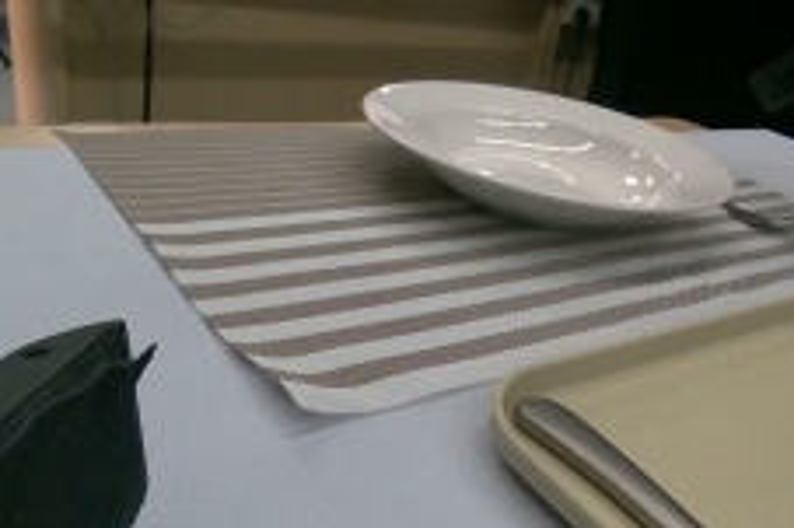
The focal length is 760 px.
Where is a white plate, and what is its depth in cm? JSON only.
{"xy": [561, 162], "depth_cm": 49.0}
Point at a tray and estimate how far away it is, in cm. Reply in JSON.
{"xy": [746, 403], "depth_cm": 28.1}
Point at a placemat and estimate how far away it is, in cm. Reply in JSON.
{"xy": [379, 291], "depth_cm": 31.1}
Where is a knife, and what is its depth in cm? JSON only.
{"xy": [550, 421], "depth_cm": 23.8}
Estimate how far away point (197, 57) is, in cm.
153.1
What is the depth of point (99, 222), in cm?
32.3
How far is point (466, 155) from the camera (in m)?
0.466
